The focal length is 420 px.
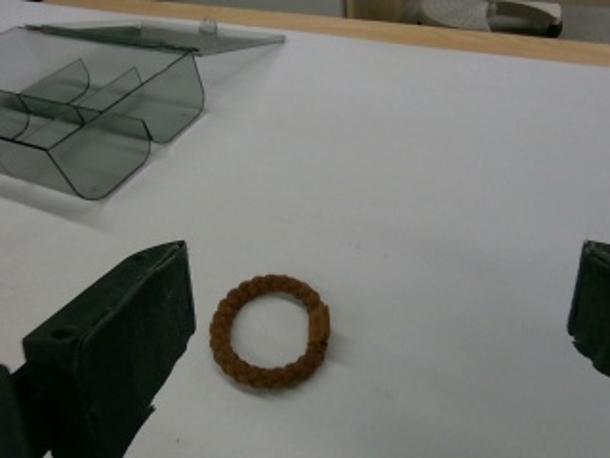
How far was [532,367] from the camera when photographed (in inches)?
6.07

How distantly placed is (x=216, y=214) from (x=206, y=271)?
0.132ft

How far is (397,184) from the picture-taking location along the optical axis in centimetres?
23.7

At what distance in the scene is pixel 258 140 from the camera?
0.284 metres

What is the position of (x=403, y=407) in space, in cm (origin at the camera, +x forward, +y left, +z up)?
(15.1, -3.7, -6.7)

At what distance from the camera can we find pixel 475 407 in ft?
0.484

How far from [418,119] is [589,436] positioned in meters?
0.209

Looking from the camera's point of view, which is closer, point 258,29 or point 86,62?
point 86,62

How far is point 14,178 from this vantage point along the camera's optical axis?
286 mm

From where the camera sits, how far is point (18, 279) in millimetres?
223

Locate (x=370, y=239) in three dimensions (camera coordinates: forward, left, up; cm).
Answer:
(21.0, -3.4, -0.5)

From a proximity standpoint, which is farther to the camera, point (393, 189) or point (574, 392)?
point (393, 189)

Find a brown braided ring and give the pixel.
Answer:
[267,331]

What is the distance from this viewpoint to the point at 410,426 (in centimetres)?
14.7

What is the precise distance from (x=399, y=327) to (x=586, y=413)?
7.4 cm

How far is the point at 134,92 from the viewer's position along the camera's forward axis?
0.254m

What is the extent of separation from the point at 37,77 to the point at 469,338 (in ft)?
1.347

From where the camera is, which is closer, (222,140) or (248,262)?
(248,262)
